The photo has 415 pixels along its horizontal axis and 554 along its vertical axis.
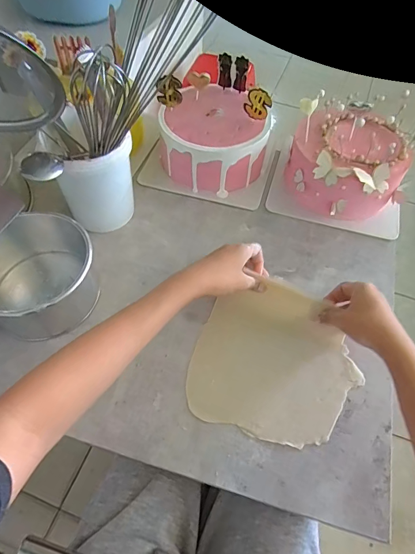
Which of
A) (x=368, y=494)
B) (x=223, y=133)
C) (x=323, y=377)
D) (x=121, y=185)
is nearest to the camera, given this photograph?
(x=368, y=494)

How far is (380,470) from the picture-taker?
0.40m

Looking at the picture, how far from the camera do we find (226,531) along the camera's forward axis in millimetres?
416

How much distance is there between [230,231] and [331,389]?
0.27 meters

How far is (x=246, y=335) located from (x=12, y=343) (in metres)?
0.29

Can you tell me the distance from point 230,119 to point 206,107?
50 mm

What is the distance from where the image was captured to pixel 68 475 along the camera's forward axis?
794 millimetres

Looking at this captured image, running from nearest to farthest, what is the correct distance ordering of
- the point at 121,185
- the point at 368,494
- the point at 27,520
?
the point at 368,494
the point at 121,185
the point at 27,520

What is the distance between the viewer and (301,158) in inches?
22.42

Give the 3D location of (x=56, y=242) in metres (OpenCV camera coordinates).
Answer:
(-0.202, -0.046, 0.493)

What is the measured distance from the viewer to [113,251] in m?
0.54

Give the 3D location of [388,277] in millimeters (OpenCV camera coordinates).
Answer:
(259, 0, 530)

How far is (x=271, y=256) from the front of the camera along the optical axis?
54.8cm

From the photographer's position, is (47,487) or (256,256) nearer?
(256,256)

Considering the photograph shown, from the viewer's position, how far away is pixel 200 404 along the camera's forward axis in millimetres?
429

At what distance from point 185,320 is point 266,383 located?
12.7cm

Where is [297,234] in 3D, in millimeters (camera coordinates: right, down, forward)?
(139, -66, 573)

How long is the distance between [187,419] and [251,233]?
11.44 inches

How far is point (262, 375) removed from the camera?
453 mm

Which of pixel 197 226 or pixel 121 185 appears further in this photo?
pixel 197 226

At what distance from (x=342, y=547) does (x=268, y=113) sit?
831 mm

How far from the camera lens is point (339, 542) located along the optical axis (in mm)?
747

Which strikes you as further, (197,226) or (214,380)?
(197,226)
